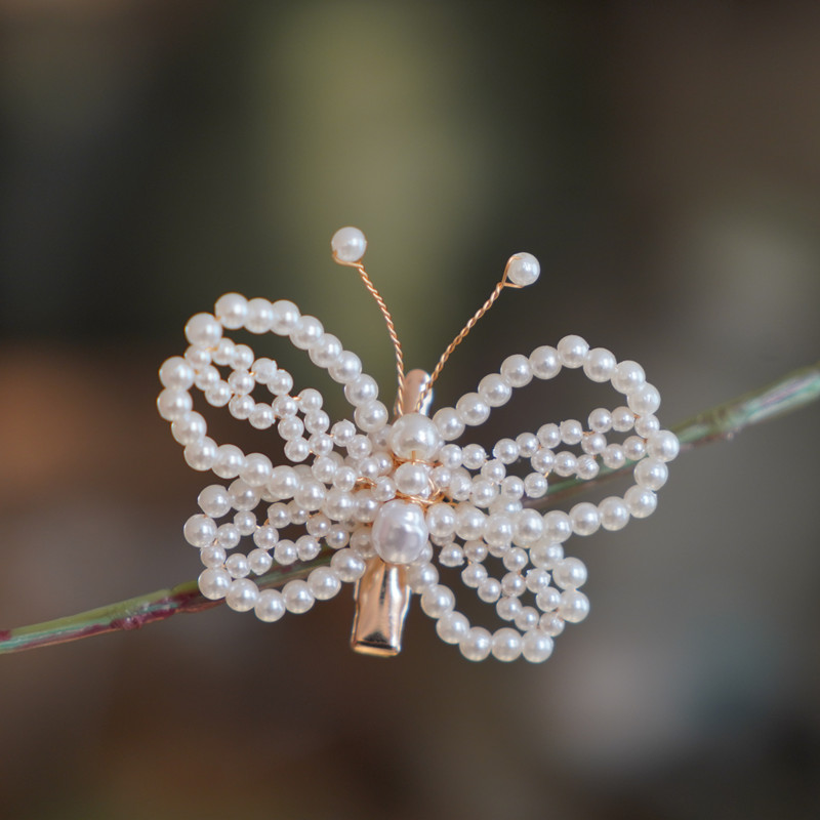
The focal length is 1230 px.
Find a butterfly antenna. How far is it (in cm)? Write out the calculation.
Location: (351, 258)
Edges: (342, 228), (402, 412)
Apparent size = √((402 - 342)² + (412 - 228)²) = 194 px
Actual size ≈ 1.9 cm
Distance = focal length × actual size / apparent size = 1230 × 1.9 / 194 = 12.0 cm
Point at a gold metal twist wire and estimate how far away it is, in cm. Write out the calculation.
Location: (390, 328)
Edges: (361, 262), (402, 410)
Apparent size = √((402 - 361)² + (410 - 262)²) = 154 px
Actual size ≈ 1.6 cm
Distance = focal length × actual size / apparent size = 1230 × 1.6 / 154 = 12.8 cm
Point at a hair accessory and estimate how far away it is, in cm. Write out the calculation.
Location: (403, 478)
Edges: (173, 433), (653, 510)
Apparent size = √((653 - 173)² + (510 - 433)²) = 486 px
Actual size ≈ 4.9 cm
Distance = focal length × actual size / apparent size = 1230 × 4.9 / 486 = 12.4 cm
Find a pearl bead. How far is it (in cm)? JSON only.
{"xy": [400, 532], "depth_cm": 11.9}
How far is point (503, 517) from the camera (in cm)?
12.3
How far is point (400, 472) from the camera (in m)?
0.121
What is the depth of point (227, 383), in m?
0.121
